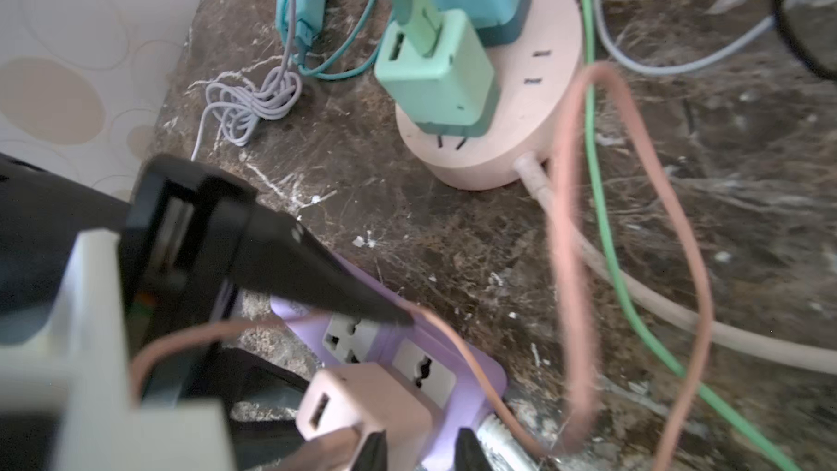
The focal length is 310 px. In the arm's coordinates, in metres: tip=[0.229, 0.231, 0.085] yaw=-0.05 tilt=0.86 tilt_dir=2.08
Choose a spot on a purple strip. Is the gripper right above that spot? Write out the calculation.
Purple strip: pixel (465, 400)
Going straight down, the gripper lands at: (472, 417)
Error right in the image ≈ -0.002 m
Error up in the image ≈ 0.006 m
Image right, in the arm's axes = (cos(yaw), sin(yaw)) = (cos(-0.05), sin(-0.05)) = (0.999, -0.050)
Image up, in the arm's axes = (-sin(yaw), cos(yaw)) = (0.050, 0.999)
Move = error right × image right + error up × image up = -0.002 × (0.999, -0.050) + 0.006 × (0.050, 0.999) = (-0.002, 0.006) m
Target = tip + move = (0.229, 0.231) + (-0.002, 0.006) = (0.227, 0.237) m
Distance to move = √((-0.002)² + 0.006²) = 0.006 m
Lined up (within 0.02 m)? 0.006 < 0.02, so yes
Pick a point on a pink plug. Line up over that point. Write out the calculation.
Pink plug: pixel (362, 411)
Going straight down, the gripper lands at: (472, 417)
Error right in the image ≈ -0.023 m
Error up in the image ≈ 0.007 m
Image right, in the arm's axes = (cos(yaw), sin(yaw)) = (cos(-0.05), sin(-0.05)) = (0.999, -0.050)
Image up, in the arm's axes = (-sin(yaw), cos(yaw)) = (0.050, 0.999)
Move = error right × image right + error up × image up = -0.023 × (0.999, -0.050) + 0.007 × (0.050, 0.999) = (-0.023, 0.008) m
Target = tip + move = (0.229, 0.231) + (-0.023, 0.008) = (0.206, 0.239) m
Distance to move = √((-0.023)² + 0.008²) = 0.024 m
Lined up to begin with (within 0.02 m)? 0.024 ≥ 0.02, so no
